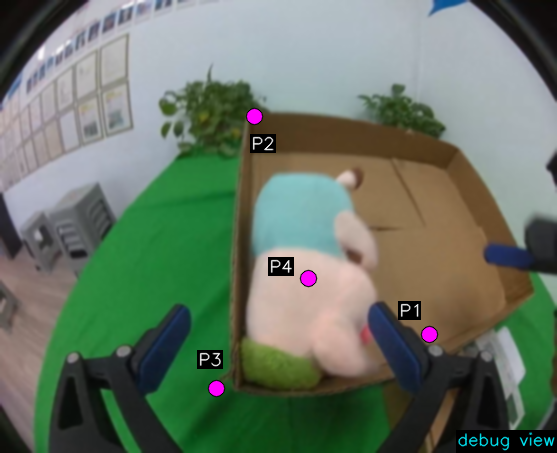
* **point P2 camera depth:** 0.294 metres
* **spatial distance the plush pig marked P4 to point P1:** 0.186 metres
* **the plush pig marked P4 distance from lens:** 0.143 metres
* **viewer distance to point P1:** 0.193 metres
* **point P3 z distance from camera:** 0.171 metres
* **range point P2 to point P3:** 0.361 metres
